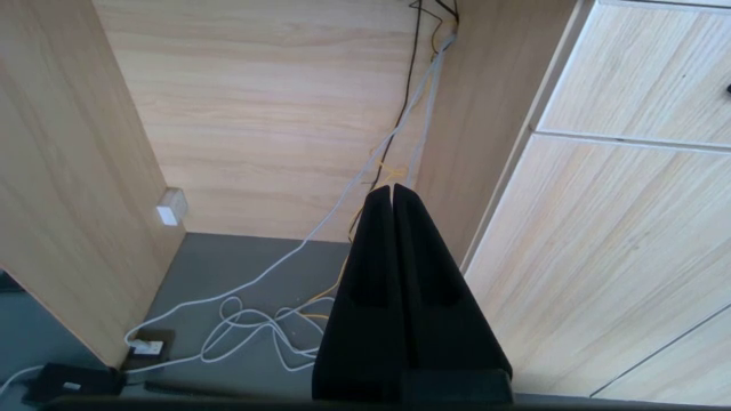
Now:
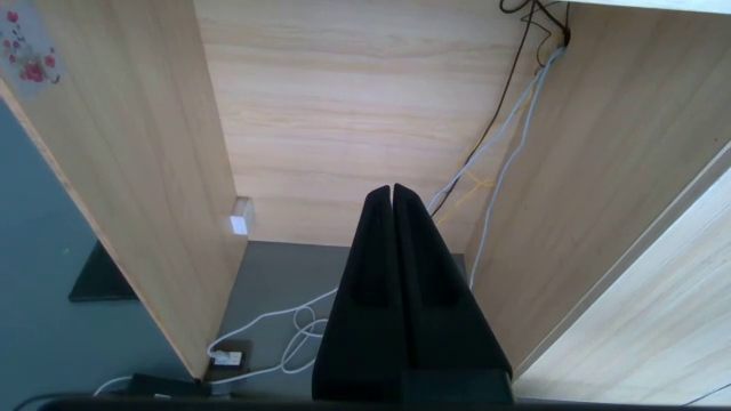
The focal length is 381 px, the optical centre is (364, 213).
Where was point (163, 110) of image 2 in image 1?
[48, 94]
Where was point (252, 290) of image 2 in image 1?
[184, 281]
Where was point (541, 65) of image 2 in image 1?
[436, 52]
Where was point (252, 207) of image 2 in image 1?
[184, 197]
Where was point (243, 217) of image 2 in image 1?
[171, 208]
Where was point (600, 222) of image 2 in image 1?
[466, 204]
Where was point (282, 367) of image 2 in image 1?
[201, 356]
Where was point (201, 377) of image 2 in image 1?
[117, 366]
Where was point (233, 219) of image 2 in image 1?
[160, 210]
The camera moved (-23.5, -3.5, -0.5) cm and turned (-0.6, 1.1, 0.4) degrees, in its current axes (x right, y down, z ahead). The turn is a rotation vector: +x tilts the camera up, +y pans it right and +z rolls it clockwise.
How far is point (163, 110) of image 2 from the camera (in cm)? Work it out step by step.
Same point in image 1: (48, 94)
Lens distortion: small
With the camera's turn undone = (48, 94) rotated by (0.6, -1.1, -0.4) degrees = (34, 90)
Disparity in x = 34 - 163 = -129 px
Pixels from centre = 34 - 364 = -330 px
Depth = (focal length * move right - pixels from centre * move ahead) / disparity = (381 * (-23.5) - (-330) * (-0.5)) / (-129) = (-8953.5 - 165) / (-129) = -9118.5 / (-129) = 70.7 cm
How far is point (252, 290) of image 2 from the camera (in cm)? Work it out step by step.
Same point in image 1: (184, 281)
Lens distortion: small
With the camera's turn undone = (184, 281) rotated by (0.6, -1.1, -0.4) degrees = (176, 279)
Disparity in x = 176 - 252 = -76 px
Pixels from centre = 176 - 364 = -188 px
Depth = (focal length * move right - pixels from centre * move ahead) / disparity = (381 * (-23.5) - (-188) * (-0.5)) / (-76) = (-8953.5 - 94) / (-76) = -9047.5 / (-76) = 119.0 cm
